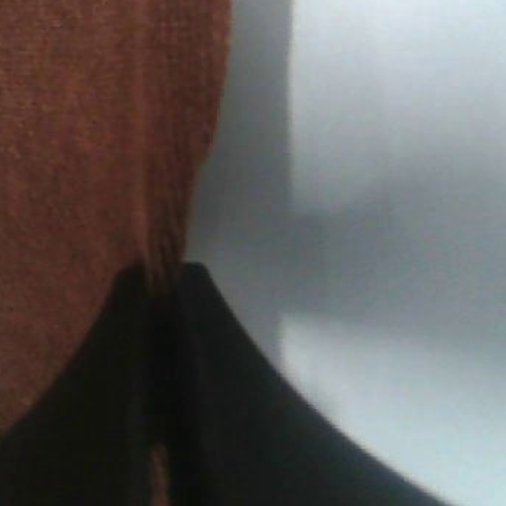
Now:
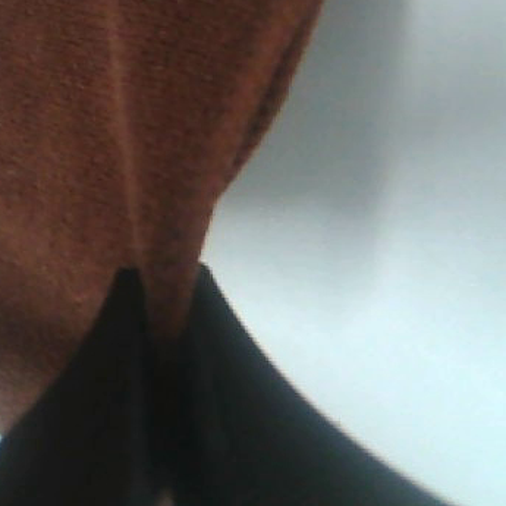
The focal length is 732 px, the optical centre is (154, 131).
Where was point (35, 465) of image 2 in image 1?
on the gripper
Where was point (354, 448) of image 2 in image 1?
on the gripper
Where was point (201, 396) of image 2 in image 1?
on the gripper
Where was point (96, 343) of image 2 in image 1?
on the gripper
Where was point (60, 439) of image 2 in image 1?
on the gripper
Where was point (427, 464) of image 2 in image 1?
out of view
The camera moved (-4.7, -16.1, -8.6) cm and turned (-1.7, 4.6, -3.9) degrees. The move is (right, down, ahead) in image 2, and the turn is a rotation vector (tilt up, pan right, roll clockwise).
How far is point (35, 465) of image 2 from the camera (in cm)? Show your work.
Match in image 1: it moves with the camera, so can't triangulate
Depth ≈ 6.7 cm
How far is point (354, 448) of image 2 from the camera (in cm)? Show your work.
Match in image 1: it moves with the camera, so can't triangulate
Depth ≈ 7.0 cm
